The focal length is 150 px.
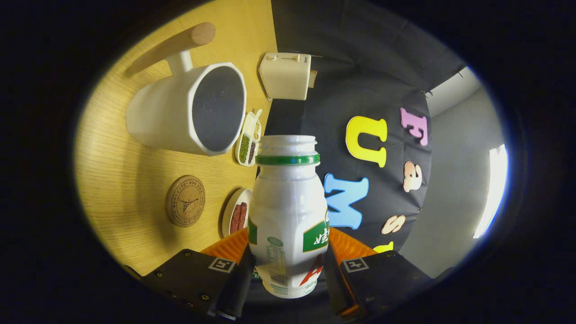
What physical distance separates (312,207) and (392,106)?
1.003 meters

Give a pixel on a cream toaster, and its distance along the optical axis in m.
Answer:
[286,75], 0.358 m

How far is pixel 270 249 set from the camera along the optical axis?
82mm

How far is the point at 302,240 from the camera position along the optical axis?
79 millimetres

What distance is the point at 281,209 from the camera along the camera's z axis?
7.9cm

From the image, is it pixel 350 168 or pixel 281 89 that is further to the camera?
pixel 350 168

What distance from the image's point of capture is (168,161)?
13.6 centimetres

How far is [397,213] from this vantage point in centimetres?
71.8

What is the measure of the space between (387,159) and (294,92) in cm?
64.1

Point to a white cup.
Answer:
(180, 114)

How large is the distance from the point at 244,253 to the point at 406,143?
3.300 ft

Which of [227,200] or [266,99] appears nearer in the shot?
[227,200]

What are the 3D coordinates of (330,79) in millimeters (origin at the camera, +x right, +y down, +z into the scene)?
(233, -596, 698)

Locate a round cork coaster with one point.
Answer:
(185, 200)

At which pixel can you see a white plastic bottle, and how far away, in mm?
[288, 211], 79 mm

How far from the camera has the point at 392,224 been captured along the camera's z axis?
28.39 inches

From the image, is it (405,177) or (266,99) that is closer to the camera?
(266,99)

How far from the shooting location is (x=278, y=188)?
81 mm

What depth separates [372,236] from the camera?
0.727m

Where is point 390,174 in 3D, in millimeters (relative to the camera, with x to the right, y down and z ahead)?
(578, 44, 712)

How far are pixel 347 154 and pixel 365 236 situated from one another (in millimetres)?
580

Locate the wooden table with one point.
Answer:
(130, 170)
